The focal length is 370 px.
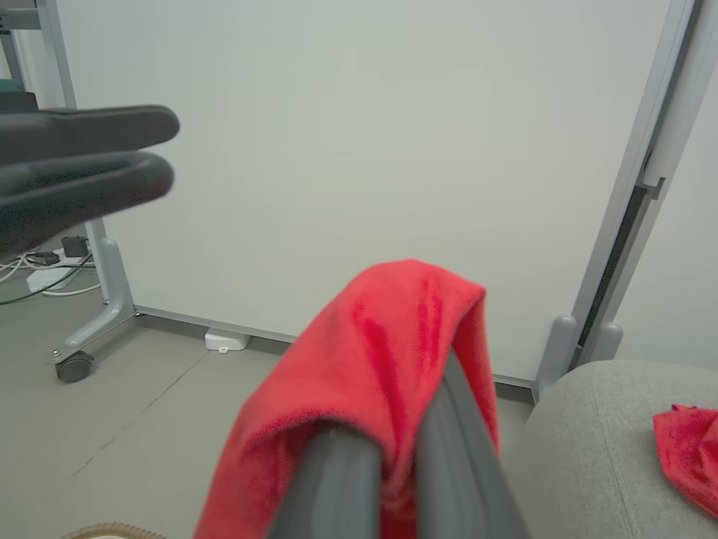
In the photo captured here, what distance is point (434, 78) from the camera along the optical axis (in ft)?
1.72

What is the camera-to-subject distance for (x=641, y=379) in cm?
33.5

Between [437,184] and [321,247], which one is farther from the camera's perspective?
[321,247]

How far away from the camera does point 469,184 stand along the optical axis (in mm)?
576

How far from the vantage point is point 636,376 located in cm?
34.2

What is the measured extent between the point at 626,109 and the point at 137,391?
0.99 metres

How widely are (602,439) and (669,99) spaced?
474mm

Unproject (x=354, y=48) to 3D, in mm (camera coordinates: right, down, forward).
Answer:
(-6, -328, 541)

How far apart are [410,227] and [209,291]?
0.47m

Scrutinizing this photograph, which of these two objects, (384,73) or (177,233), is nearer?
(384,73)

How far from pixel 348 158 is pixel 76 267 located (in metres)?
1.03

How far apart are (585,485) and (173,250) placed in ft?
2.67

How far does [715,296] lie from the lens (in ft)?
1.74

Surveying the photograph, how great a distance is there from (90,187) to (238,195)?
667 millimetres

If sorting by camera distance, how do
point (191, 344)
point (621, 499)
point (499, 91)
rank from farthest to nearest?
point (191, 344) → point (499, 91) → point (621, 499)

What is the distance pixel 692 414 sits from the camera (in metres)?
0.24

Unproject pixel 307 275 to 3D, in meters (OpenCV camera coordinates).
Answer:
(-0.100, 0.013, 0.743)

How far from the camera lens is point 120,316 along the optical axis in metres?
0.89

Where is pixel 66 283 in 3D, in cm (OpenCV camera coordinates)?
(-85.3, 4.1, 115.1)

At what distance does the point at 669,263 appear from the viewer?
1.745ft

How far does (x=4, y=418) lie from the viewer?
2.344ft

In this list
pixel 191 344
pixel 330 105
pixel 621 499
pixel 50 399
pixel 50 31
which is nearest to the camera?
pixel 621 499
